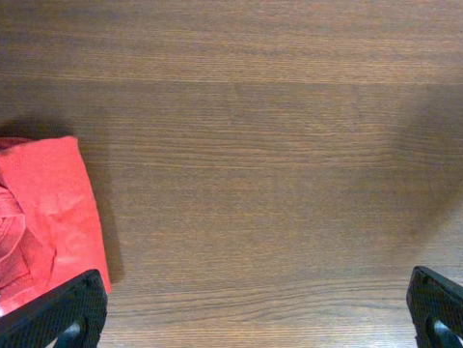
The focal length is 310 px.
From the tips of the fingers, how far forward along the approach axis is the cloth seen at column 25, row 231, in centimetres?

18.6 centimetres

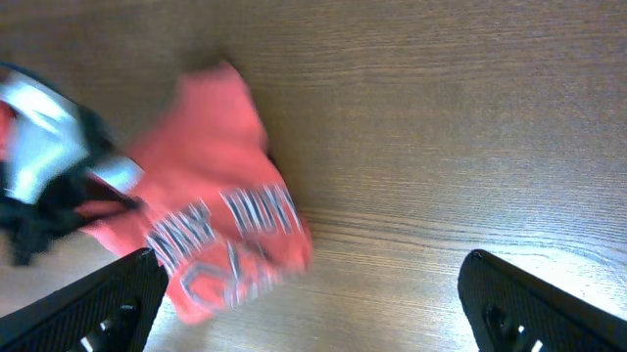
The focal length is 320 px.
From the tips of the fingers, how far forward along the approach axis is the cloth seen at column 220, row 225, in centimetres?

19.5 centimetres

